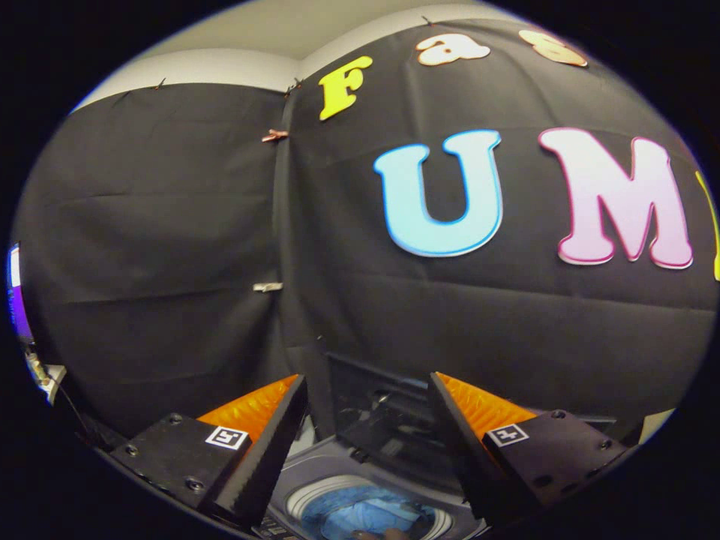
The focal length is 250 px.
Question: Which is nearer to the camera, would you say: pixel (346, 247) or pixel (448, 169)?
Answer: Pixel (448, 169)

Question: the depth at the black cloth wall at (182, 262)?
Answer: Approximately 652 mm

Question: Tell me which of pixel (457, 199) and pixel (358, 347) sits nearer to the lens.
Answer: Pixel (457, 199)

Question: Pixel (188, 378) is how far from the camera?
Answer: Approximately 619 mm

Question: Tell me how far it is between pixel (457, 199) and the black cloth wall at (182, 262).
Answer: Approximately 822 mm

